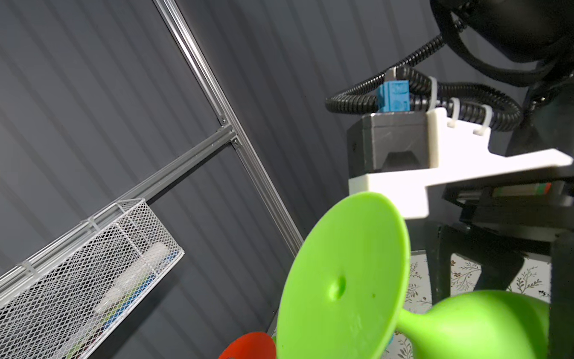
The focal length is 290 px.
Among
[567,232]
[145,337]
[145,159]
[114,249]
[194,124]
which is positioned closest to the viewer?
[567,232]

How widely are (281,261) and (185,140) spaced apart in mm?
433

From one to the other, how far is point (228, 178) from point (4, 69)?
44.7 cm

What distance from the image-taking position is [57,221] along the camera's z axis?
45.8 centimetres

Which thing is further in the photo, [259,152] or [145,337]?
[259,152]

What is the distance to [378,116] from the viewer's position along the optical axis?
12.5 cm

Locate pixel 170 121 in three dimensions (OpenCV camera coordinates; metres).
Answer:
(-0.267, -0.120, 0.679)

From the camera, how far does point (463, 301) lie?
0.125m

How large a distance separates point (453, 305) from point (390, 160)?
0.068 metres

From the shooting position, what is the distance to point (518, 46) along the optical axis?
148mm

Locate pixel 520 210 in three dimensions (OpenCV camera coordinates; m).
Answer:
(0.109, 0.014, 0.130)

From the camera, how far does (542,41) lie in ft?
0.465

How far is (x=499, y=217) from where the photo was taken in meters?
0.141

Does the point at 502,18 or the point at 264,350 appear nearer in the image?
the point at 502,18

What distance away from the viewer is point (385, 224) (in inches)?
3.76

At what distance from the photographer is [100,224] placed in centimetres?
48.3

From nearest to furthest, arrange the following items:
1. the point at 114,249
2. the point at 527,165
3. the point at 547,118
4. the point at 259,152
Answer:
1. the point at 527,165
2. the point at 547,118
3. the point at 114,249
4. the point at 259,152

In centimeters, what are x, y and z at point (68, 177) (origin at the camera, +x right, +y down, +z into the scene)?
(-36.1, -0.1, 48.5)

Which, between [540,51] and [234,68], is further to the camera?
[234,68]

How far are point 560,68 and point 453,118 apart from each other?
66 millimetres

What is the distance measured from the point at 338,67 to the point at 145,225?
484 millimetres

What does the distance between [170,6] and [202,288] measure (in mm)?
625

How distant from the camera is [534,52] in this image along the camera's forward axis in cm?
14.7
